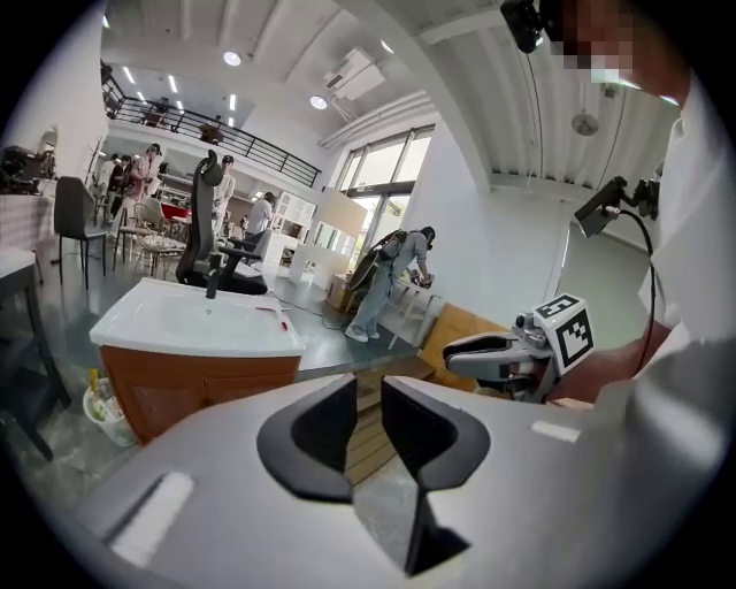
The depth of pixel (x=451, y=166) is 2.41 m.
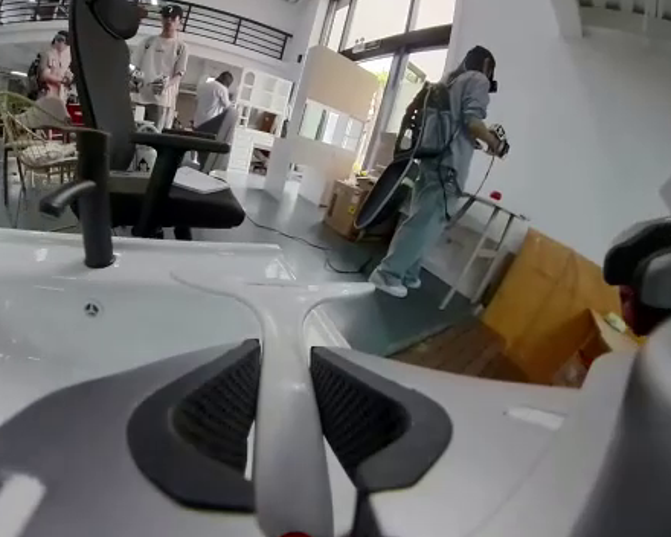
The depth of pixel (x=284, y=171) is 2.68 m.
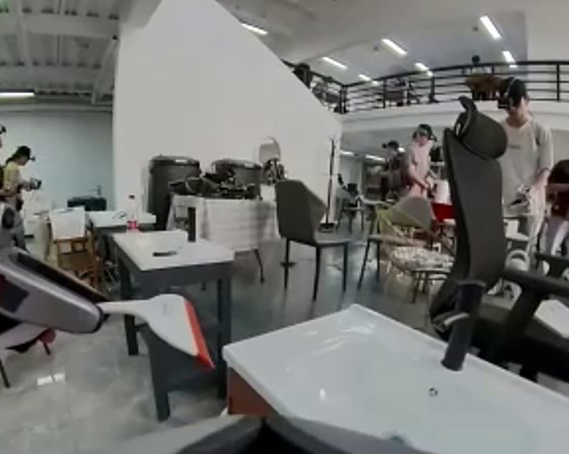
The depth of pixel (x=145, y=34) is 2.87 m.
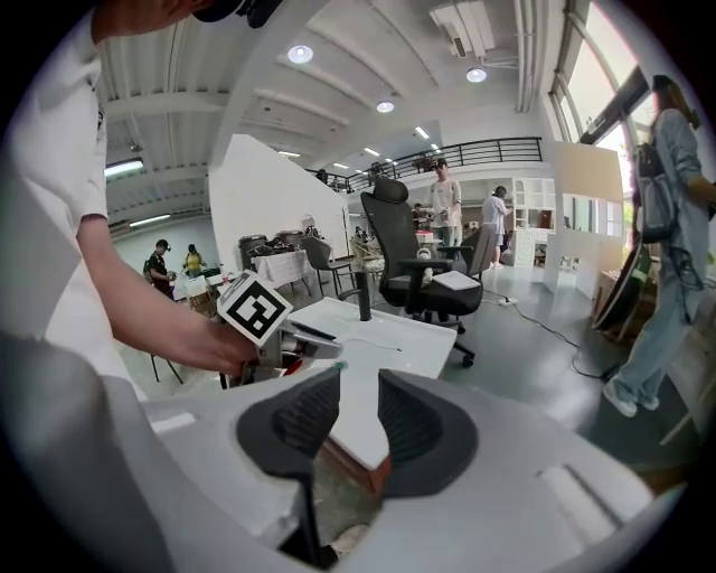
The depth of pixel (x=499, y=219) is 2.59 m.
